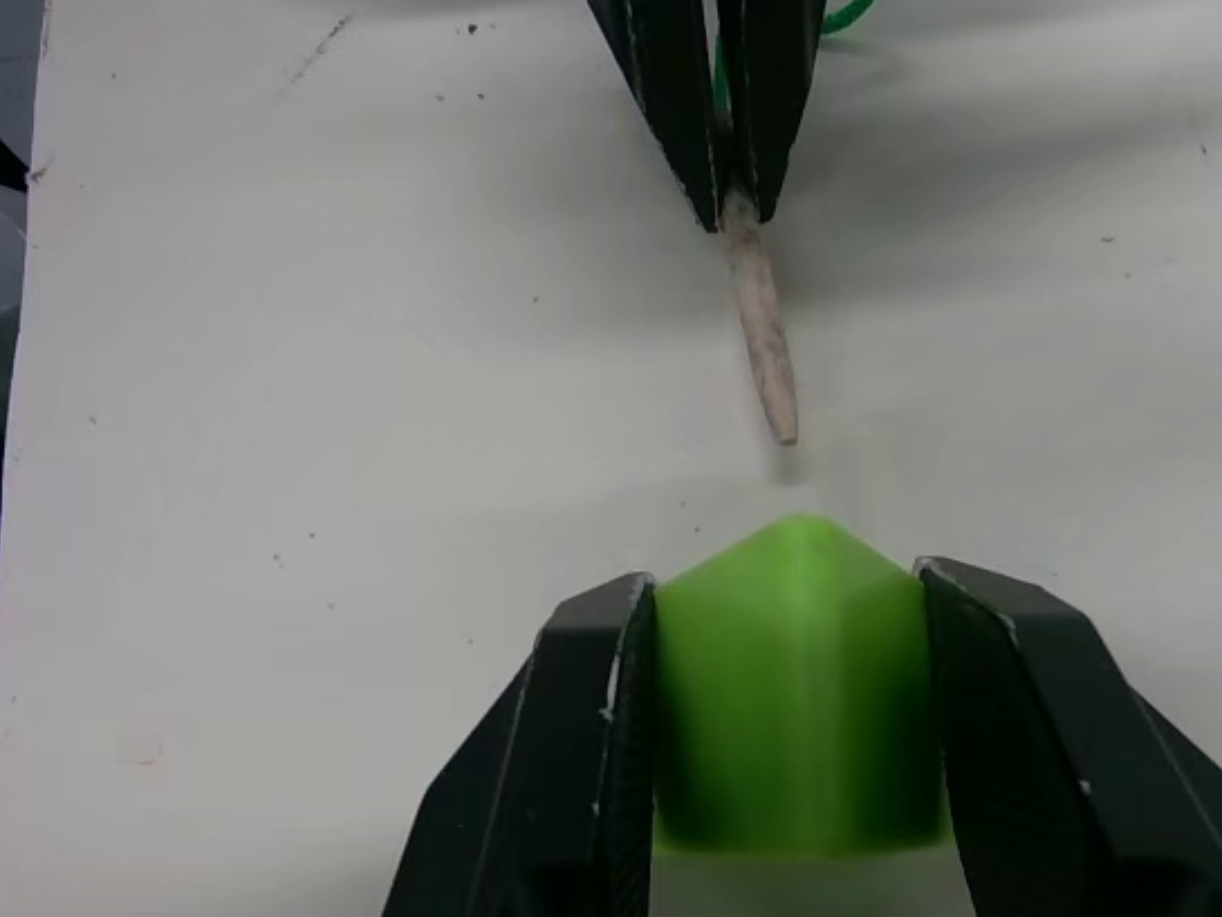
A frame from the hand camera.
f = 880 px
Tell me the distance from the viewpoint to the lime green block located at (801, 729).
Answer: 3.1 in
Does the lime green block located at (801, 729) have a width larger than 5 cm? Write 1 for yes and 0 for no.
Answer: 0
